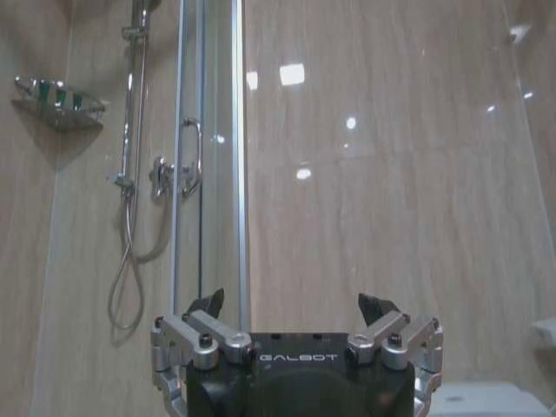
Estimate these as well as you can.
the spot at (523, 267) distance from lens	85.1 centimetres
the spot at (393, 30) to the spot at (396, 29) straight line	1.0 centimetres
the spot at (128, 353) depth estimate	89.0 centimetres
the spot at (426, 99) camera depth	100.2 centimetres
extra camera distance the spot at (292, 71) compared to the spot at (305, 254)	15.5 centimetres
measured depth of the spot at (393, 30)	107.5 centimetres
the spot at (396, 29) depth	107.4 centimetres
